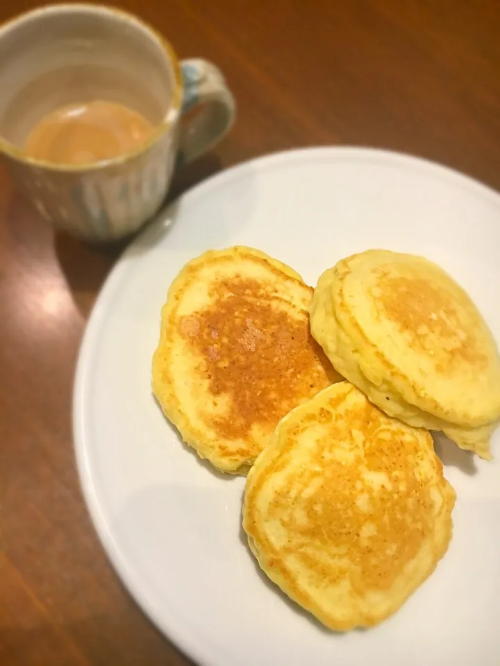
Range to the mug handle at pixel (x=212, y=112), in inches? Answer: Around 16.8 inches.
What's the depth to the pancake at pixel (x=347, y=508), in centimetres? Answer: The camera is 38.5 centimetres from the pancake at pixel (x=347, y=508).
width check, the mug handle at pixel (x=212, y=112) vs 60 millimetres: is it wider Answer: no
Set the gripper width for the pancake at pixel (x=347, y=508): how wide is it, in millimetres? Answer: roughly 93 millimetres
